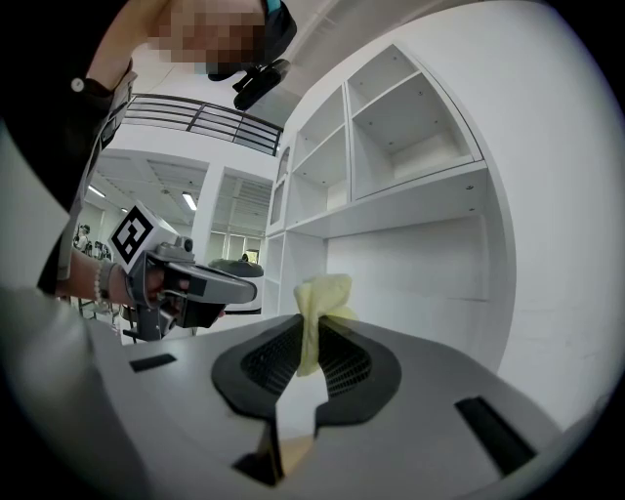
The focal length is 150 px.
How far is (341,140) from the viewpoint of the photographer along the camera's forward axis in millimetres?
484

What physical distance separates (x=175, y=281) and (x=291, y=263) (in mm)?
579

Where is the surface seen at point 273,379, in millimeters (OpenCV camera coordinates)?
(-22, 79, 68)

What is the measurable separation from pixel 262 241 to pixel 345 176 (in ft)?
17.302

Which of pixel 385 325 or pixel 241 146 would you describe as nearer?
pixel 385 325

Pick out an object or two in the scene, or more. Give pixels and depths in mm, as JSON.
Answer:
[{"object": "yellow cloth", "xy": [317, 298], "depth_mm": 104}]

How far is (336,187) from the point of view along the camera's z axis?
79.3 cm

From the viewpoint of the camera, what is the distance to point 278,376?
0.238 ft

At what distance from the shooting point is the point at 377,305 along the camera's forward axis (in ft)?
1.705

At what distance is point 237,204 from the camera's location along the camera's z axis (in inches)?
132.39

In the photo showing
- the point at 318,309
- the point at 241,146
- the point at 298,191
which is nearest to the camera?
the point at 318,309

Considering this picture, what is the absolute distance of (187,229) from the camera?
414.8cm

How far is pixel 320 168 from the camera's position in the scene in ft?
2.218

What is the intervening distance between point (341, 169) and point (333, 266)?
1.618 ft

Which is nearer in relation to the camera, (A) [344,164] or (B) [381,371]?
(B) [381,371]

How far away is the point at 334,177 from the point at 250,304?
116.4cm

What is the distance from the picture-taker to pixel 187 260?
164 millimetres

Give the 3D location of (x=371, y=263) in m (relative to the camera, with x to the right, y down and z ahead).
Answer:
(0.245, 0.070, 0.576)
